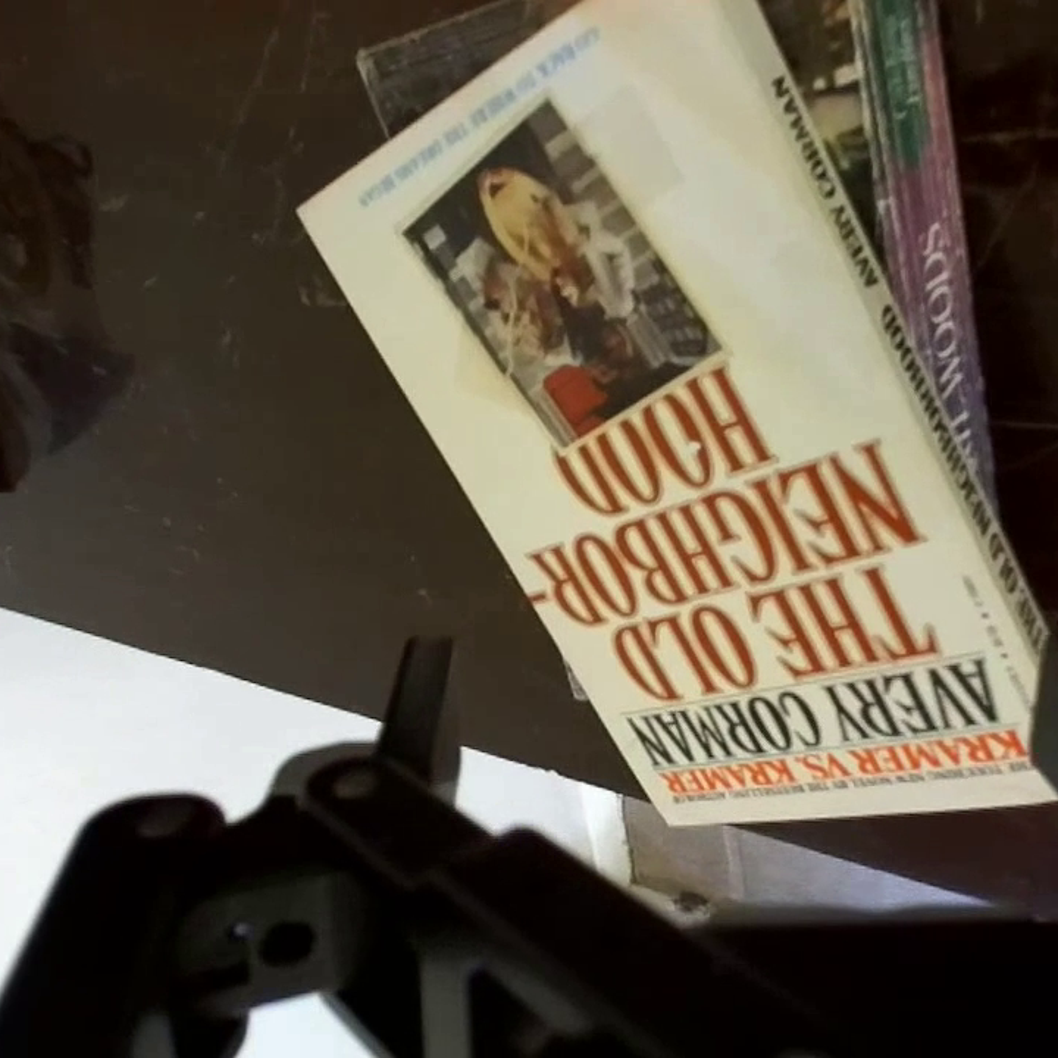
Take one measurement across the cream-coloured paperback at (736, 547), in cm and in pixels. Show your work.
Actual size ≈ 17.4 cm
Edges: (504, 56), (864, 817)
Apparent size = √((864 - 504)² + (817 - 56)²) = 842 px
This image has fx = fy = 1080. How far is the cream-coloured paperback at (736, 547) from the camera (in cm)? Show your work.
Distance = focal length × actual size / apparent size = 1080 × 17.4 / 842 = 22.3 cm
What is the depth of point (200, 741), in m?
0.873
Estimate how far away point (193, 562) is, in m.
0.424
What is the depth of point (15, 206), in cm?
36.7
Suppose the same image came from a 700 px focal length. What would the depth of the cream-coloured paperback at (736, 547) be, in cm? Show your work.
Distance = focal length × actual size / apparent size = 700 × 17.4 / 842 = 14.5 cm
